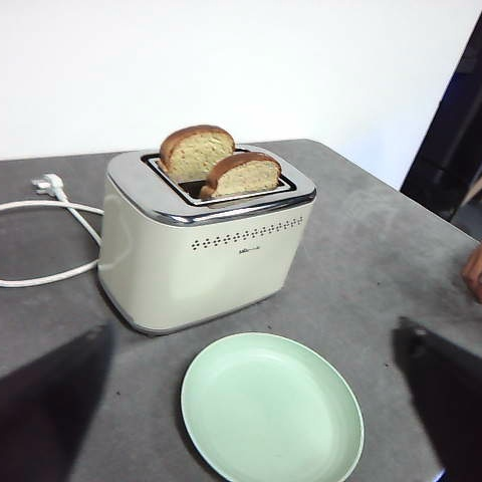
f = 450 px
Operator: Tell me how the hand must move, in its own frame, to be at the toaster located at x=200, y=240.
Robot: 5.9 cm left, then 9.4 cm down, then 33.3 cm forward
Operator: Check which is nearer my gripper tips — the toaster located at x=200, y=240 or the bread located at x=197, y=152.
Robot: toaster
